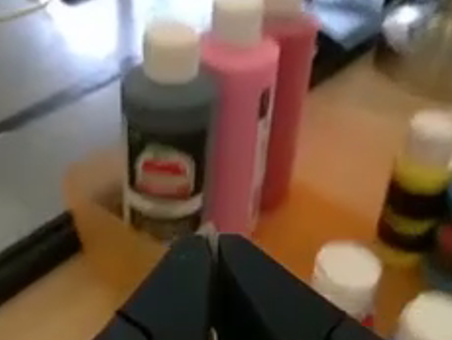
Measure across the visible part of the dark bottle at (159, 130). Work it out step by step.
True size: about 4.1 cm
Edge pixels: (126, 130), (209, 130)
Apparent size = 209 - 126 = 83 px
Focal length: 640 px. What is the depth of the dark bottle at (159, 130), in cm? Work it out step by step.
Depth = focal length * true size / apparent size = 640 * 4.1 / 83 = 31.6 cm
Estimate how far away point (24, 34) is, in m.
2.606
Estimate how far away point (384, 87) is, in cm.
58.7
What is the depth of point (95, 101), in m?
2.189
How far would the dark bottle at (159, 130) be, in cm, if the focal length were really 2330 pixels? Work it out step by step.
Depth = focal length * true size / apparent size = 2330 * 4.1 / 83 = 115.1 cm
